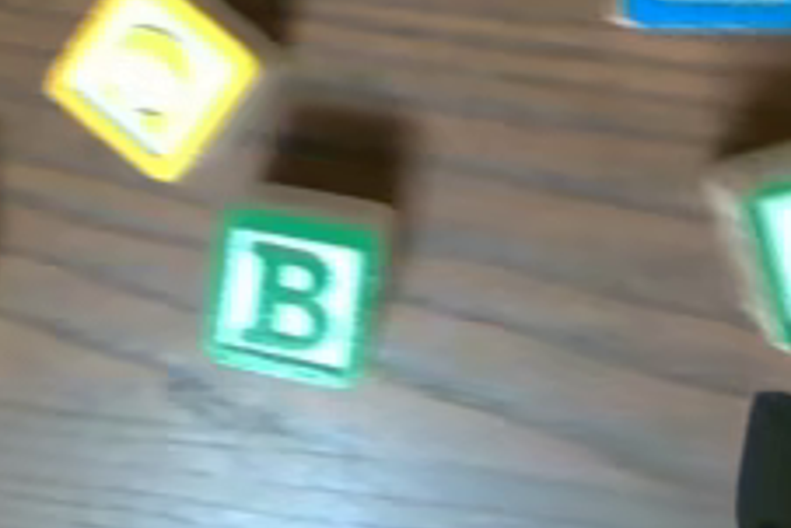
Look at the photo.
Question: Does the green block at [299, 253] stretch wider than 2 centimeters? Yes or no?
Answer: Yes.

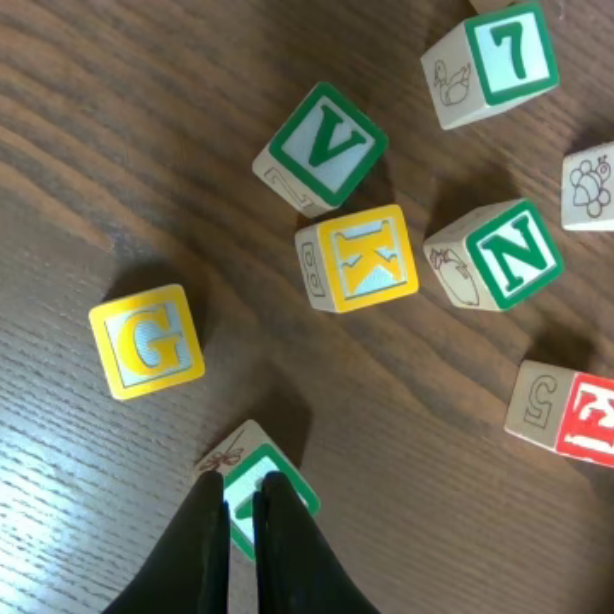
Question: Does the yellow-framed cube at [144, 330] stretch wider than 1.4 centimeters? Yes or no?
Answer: Yes.

